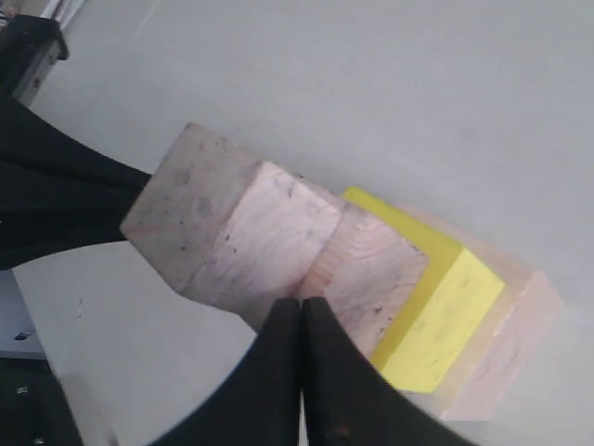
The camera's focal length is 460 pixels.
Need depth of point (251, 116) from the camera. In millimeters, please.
490mm
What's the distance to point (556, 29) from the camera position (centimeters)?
31.8cm
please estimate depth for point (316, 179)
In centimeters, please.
40.3cm
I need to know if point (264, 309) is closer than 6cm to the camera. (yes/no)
no
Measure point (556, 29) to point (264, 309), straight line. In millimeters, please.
305mm
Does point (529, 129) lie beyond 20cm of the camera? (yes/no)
yes
